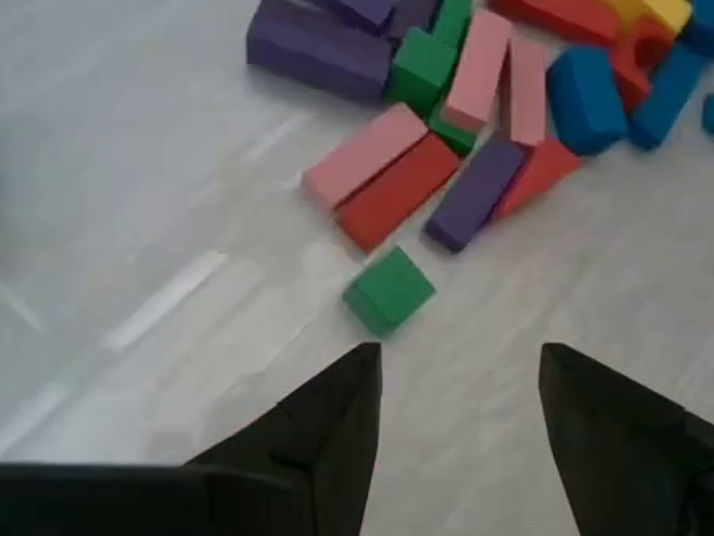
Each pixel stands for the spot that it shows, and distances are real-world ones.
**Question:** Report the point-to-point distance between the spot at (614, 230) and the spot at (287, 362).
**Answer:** 218 mm

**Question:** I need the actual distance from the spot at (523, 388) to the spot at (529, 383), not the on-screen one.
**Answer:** 5 mm

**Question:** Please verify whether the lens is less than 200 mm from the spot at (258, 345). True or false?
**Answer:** false

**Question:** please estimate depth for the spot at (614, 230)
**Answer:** 316 mm

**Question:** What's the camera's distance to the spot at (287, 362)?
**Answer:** 253 mm

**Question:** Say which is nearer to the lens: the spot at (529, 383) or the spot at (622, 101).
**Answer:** the spot at (529, 383)

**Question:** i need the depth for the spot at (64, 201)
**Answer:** 253 mm

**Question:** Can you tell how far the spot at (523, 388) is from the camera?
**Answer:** 274 mm

